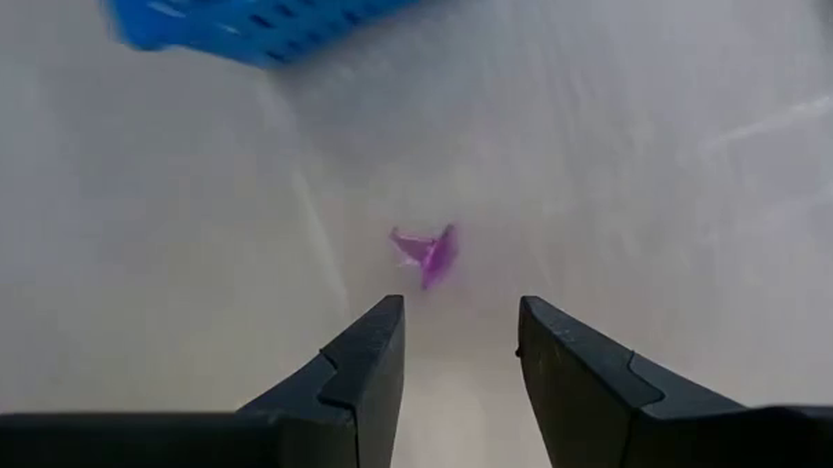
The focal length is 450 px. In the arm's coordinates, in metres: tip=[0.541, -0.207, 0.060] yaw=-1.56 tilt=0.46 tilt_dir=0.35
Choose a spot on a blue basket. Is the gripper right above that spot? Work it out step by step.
Blue basket: pixel (262, 33)
Going straight down, the gripper lands at: (482, 309)
Error right in the picture ≈ -0.061 m
Error up in the picture ≈ 0.082 m
Picture right, in the arm's axes = (cos(yaw), sin(yaw)) = (cos(-1.56), sin(-1.56)) = (0.011, -1.000)
Picture up, in the arm's axes = (-sin(yaw), cos(yaw)) = (1.000, 0.011)
Move = error right · picture right + error up · picture up = -0.061 · (0.011, -1.000) + 0.082 · (1.000, 0.011) = (0.081, 0.062) m
Goal = tip + move = (0.541, -0.207) + (0.081, 0.062) = (0.622, -0.145) m
Distance to move = √(0.081² + 0.062²) = 0.102 m
Lined up (within 0.02 m)? 0.102 ≥ 0.02, so no
